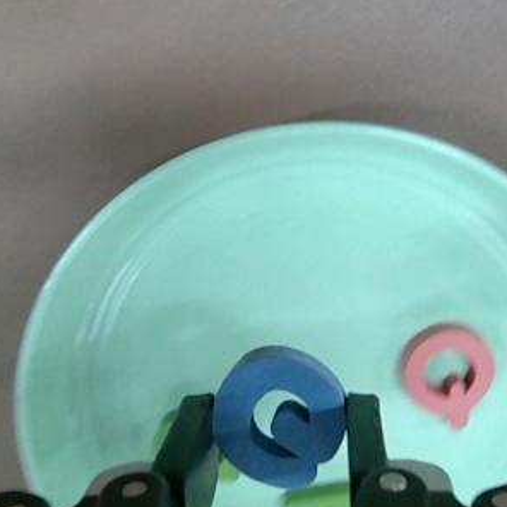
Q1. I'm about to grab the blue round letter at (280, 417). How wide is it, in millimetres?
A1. That'd be about 30 millimetres.

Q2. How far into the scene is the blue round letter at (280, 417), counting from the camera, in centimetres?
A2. Depth: 15.1 centimetres.

